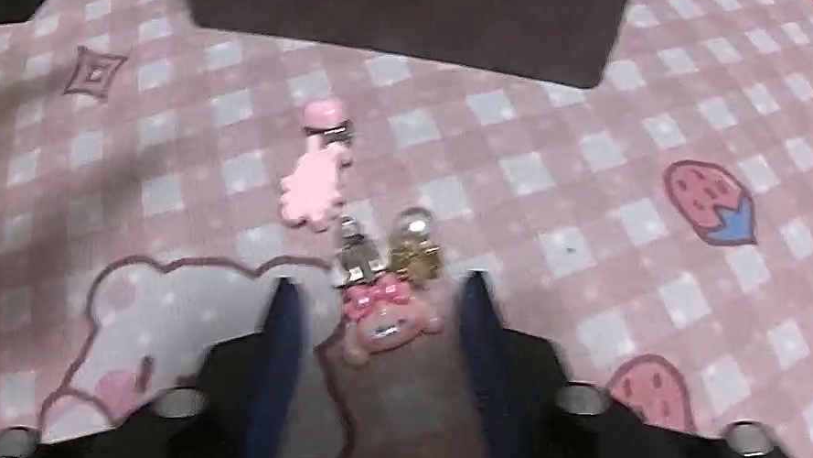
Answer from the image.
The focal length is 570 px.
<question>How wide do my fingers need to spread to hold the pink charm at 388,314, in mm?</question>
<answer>Somewhere near 19 mm.</answer>
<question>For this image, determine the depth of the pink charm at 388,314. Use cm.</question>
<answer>About 12.4 cm.</answer>
